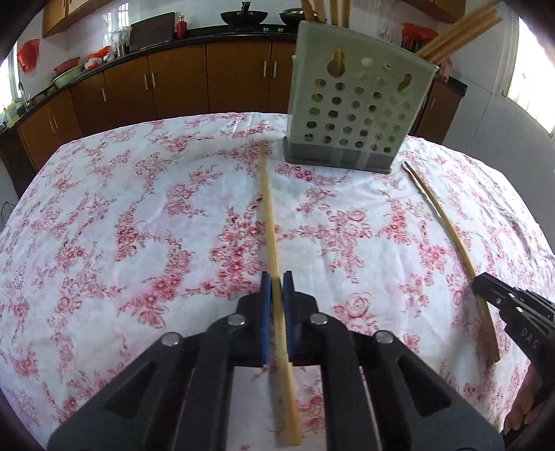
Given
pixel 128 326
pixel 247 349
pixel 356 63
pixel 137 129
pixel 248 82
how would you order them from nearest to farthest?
pixel 247 349
pixel 128 326
pixel 356 63
pixel 137 129
pixel 248 82

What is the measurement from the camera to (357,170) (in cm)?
21.8

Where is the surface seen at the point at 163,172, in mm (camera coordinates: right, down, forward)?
(-115, -55, 191)

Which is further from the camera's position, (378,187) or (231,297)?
(378,187)

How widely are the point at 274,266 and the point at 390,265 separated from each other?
0.088m

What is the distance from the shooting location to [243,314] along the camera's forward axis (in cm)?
8.3

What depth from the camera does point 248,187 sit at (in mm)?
184

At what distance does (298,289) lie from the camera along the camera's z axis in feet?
0.422

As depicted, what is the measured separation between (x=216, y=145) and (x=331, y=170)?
0.132m

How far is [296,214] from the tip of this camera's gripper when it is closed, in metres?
0.060

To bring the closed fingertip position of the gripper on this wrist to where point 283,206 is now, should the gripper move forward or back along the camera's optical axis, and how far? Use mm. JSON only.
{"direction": "forward", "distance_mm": 42}

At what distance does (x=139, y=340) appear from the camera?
0.096 meters

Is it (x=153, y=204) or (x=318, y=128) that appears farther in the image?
(x=318, y=128)

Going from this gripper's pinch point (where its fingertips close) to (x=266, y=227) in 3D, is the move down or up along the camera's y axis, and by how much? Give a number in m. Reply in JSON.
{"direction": "up", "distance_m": 0.034}

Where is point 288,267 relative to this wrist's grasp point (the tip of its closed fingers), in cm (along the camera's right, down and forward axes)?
(0.8, -0.7, 0.7)

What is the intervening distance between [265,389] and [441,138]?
2.096 m

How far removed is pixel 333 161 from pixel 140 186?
0.199 metres

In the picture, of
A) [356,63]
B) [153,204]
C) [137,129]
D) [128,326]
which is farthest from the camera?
[137,129]

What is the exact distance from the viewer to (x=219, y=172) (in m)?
0.195

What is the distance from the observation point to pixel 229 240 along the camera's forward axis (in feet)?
0.485

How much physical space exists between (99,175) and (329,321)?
27.7cm

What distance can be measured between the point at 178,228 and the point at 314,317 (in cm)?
11.9

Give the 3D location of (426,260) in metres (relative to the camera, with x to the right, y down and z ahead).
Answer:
(0.129, 0.029, 0.148)

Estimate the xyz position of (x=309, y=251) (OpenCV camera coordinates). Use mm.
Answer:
(23, 18, 148)

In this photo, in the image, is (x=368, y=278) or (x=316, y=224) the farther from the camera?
(x=316, y=224)

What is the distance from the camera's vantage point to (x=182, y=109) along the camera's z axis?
44.80 inches

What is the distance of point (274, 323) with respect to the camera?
0.113 metres
